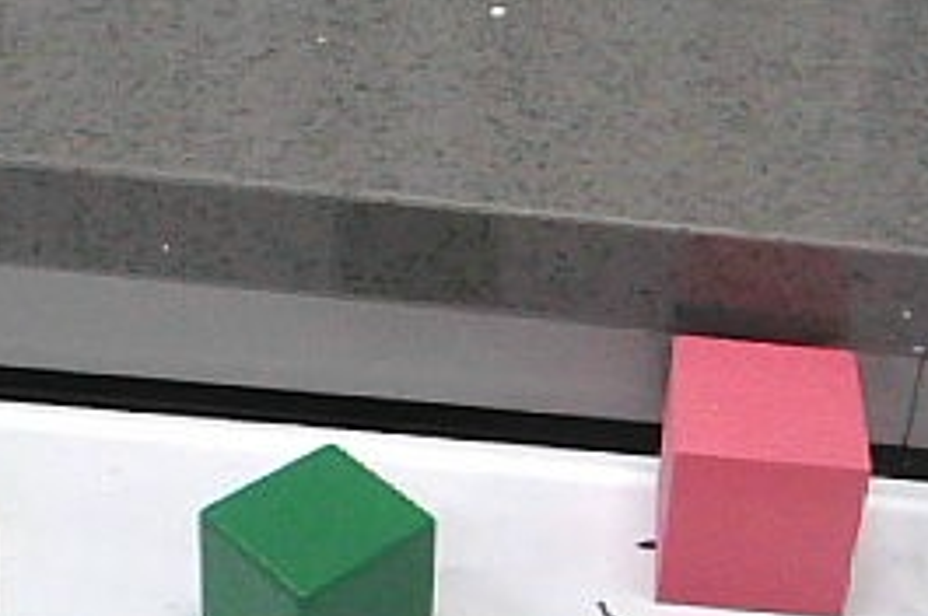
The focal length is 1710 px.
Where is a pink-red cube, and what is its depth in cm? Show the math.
Pixel: (761, 484)
Edge pixels: (752, 606), (776, 345)
Span in pixels = √((776 − 752)² + (606 − 345)²) = 262 px
Real span ≈ 8.1 cm
Depth = focal length × real span ÷ span in pixels = 1710 × 8.1 ÷ 262 = 52.9 cm
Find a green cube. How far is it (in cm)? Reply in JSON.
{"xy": [320, 551], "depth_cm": 46.9}
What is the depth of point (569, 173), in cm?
57.2
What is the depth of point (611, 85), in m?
0.632
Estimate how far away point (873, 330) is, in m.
0.565
